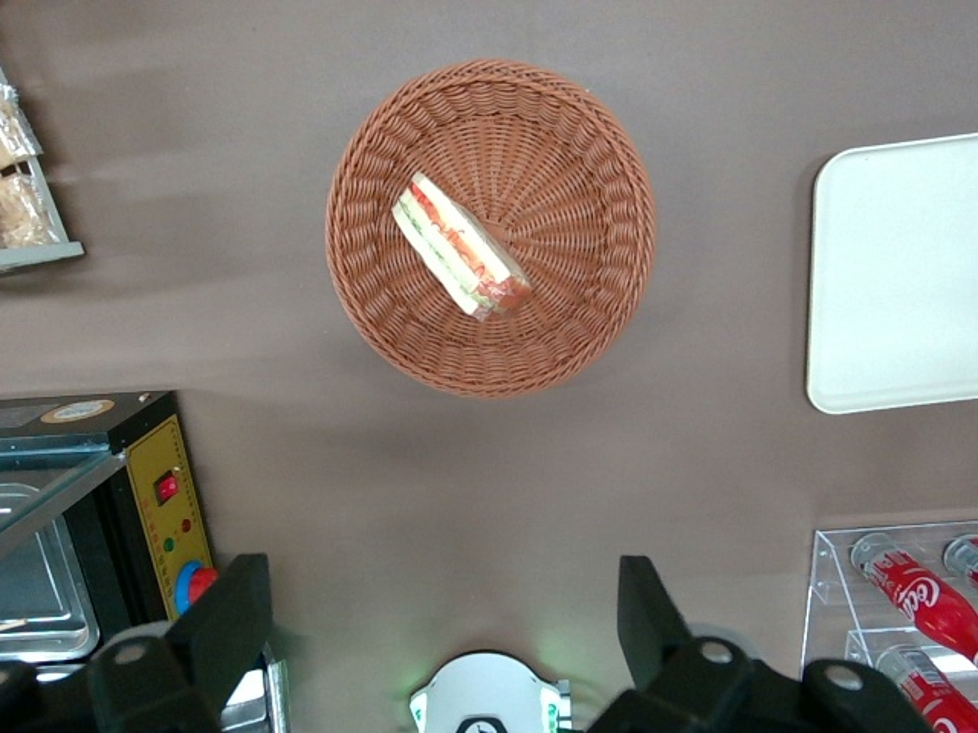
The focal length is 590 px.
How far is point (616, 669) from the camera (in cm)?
73.7
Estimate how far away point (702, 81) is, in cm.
53.5
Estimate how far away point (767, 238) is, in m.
0.576
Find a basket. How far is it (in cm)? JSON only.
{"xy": [514, 141], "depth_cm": 53.8}
